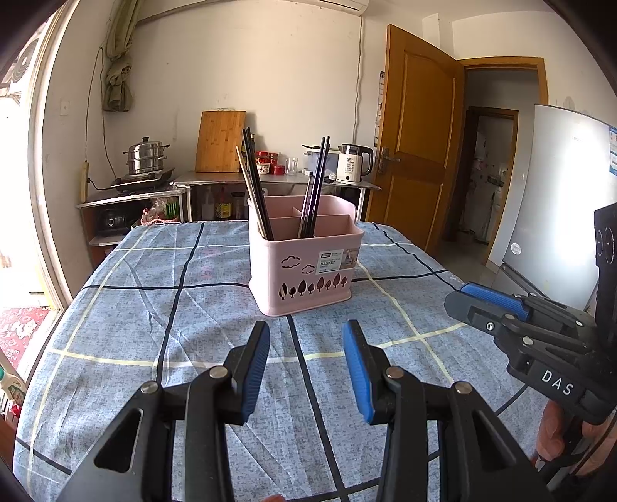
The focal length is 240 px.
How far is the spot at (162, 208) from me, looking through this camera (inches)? 44.0 inches.
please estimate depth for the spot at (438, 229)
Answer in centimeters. 176.6 centimeters.
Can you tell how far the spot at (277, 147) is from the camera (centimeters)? 149.3 centimeters.
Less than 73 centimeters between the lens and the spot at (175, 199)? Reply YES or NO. NO.
